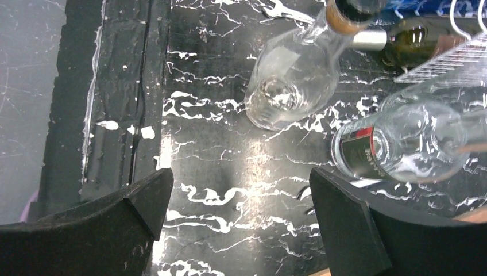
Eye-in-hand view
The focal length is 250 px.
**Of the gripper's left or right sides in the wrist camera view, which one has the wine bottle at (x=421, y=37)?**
Right.

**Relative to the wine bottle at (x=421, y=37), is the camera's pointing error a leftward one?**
Yes.

